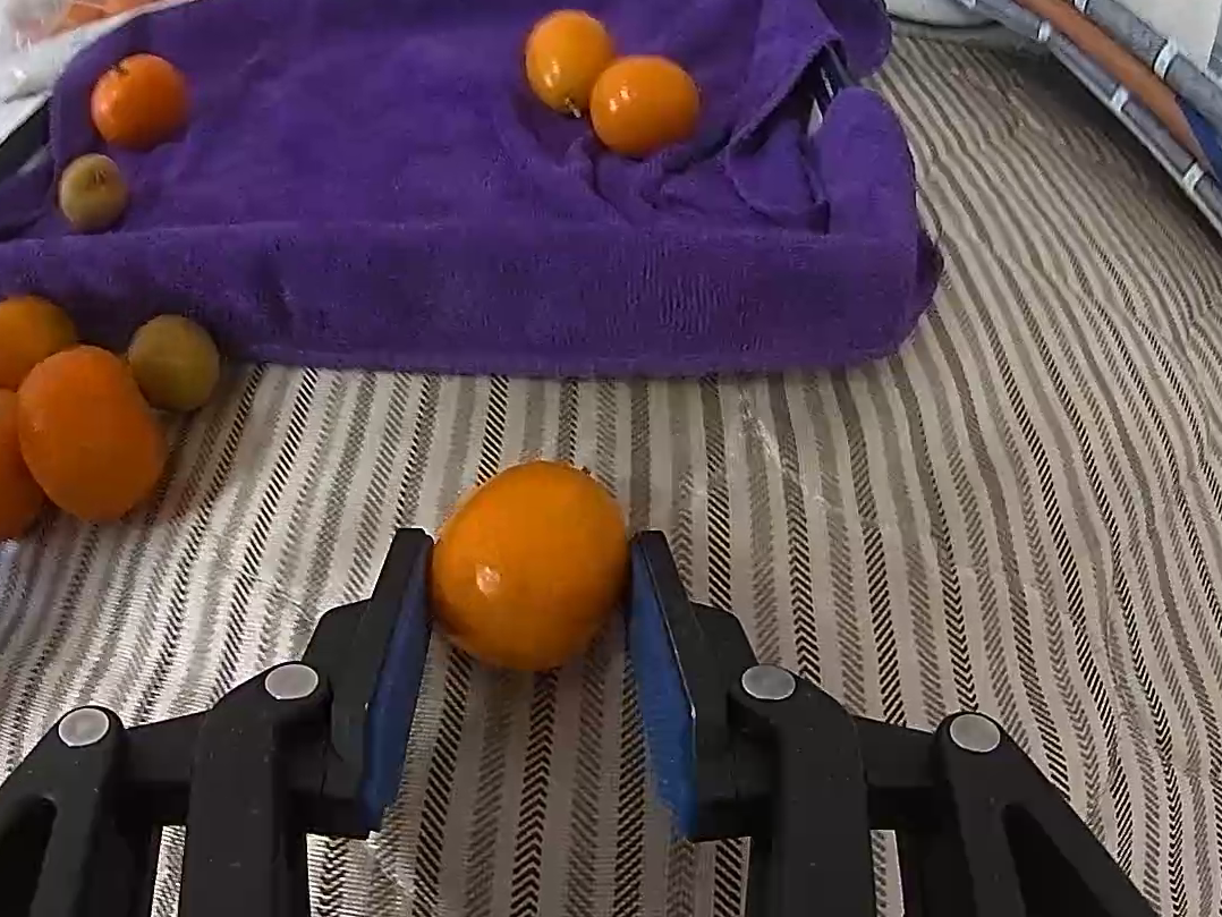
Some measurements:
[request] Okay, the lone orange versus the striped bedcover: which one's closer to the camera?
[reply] the lone orange
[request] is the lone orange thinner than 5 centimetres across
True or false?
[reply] true
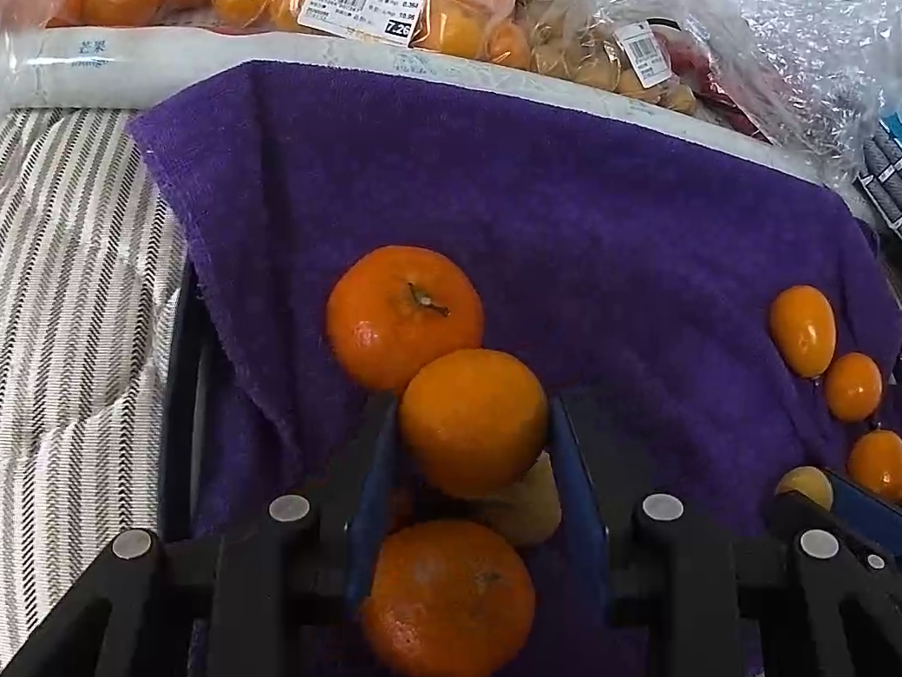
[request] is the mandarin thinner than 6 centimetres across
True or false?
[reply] true
